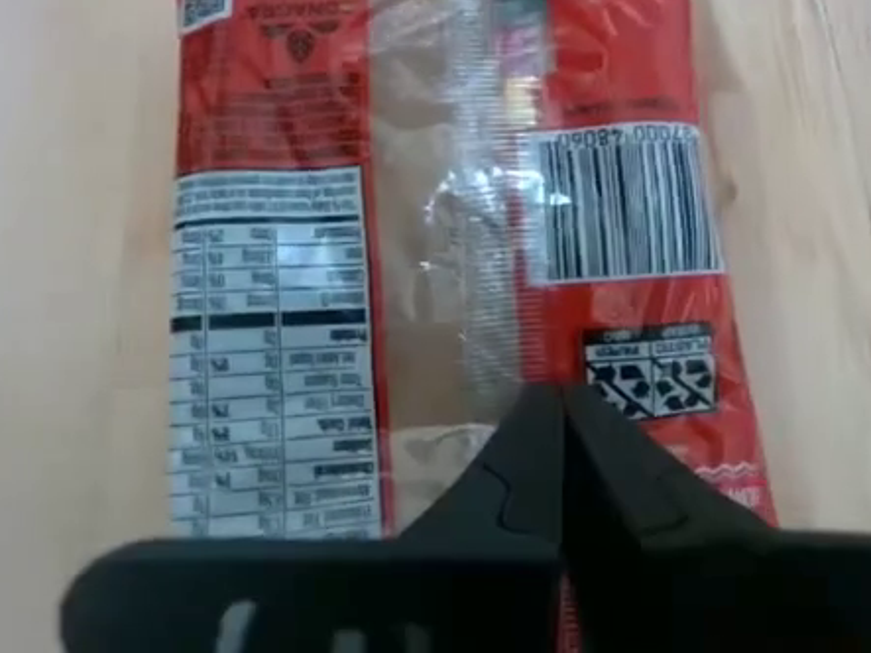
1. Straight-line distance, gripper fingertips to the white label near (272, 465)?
Looks like 0.04 metres.
